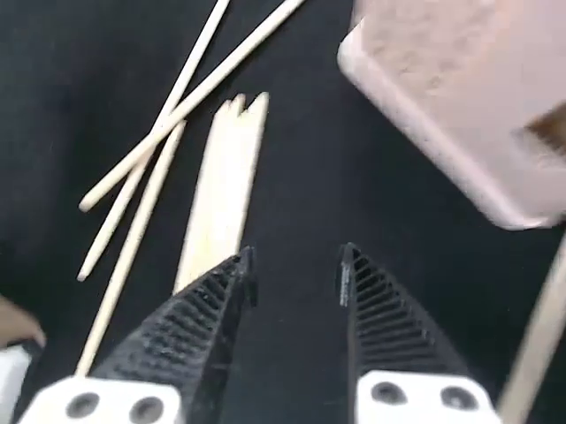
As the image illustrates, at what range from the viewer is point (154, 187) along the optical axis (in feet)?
0.71

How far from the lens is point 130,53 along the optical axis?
226 mm

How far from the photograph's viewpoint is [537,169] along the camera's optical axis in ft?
0.54

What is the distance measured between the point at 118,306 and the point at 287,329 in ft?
0.29

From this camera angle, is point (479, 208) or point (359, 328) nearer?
point (359, 328)

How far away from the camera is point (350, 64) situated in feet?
0.72

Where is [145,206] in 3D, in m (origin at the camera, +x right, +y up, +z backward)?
(-0.070, 0.000, -0.214)

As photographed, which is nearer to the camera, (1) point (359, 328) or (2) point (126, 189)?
(1) point (359, 328)

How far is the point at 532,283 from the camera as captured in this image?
0.20 meters

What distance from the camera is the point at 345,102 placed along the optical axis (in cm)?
21.9

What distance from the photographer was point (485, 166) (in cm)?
19.5

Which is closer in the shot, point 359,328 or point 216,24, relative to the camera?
point 359,328

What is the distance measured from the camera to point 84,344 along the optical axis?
20.5cm

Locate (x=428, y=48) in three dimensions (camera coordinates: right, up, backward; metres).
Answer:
(0.061, 0.064, -0.162)

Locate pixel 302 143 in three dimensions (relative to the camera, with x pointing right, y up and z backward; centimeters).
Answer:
(1.3, 3.4, -21.6)

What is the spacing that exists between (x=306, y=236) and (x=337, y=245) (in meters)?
0.02

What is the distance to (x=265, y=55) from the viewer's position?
224mm

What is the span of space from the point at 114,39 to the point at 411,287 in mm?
211

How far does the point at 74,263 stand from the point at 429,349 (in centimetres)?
18.6

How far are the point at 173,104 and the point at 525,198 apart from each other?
0.18 m

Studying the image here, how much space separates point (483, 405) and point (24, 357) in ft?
0.71
